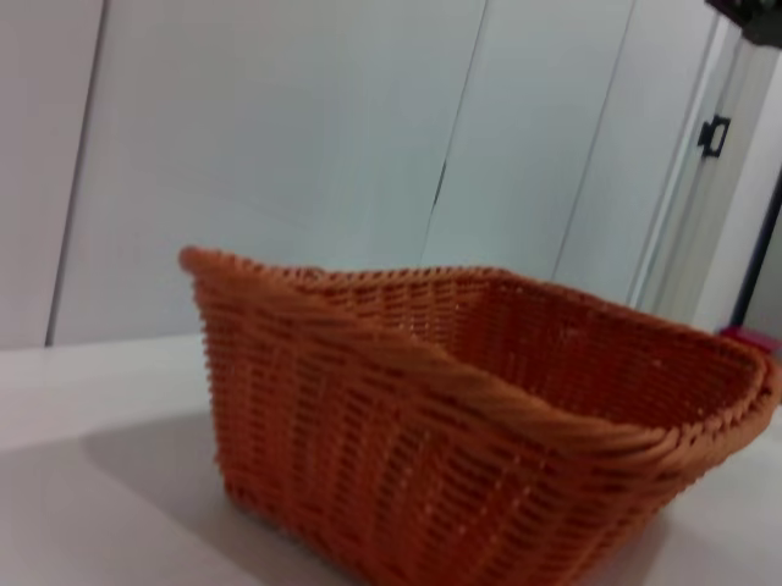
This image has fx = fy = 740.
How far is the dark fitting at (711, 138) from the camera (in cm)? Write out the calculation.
Actual size ≈ 13.8 cm
Endpoints: (706, 157), (718, 115)
Size in pixels = √((718 - 706)² + (157 - 115)²) = 44 px
Distance from the camera = focal length · actual size / size in pixels = 740 · 13.8 / 44 = 232.1 cm
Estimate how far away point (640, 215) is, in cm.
144.4
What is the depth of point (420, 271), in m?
0.453
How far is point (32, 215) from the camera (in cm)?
40.5
